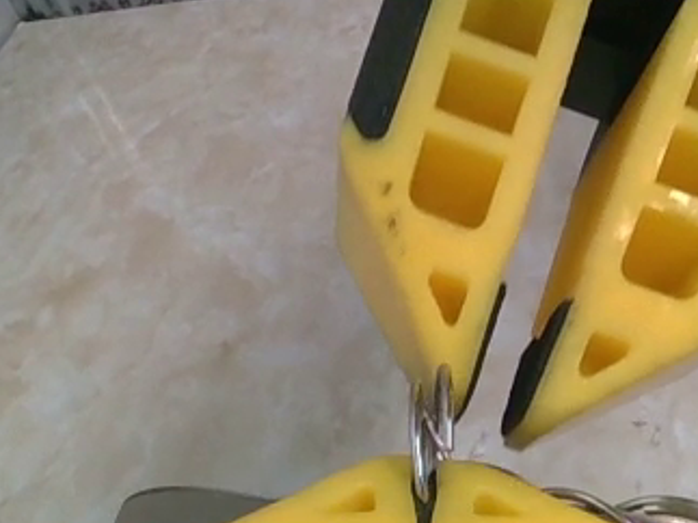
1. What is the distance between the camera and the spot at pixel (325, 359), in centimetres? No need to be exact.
44 cm
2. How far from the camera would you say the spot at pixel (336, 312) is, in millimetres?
462 mm
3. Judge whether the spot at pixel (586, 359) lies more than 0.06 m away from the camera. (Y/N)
Y
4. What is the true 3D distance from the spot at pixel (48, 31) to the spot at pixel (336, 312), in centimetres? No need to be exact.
50 cm
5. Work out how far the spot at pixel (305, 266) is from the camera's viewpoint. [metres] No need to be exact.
0.49 m
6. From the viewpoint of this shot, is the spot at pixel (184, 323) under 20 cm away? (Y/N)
N
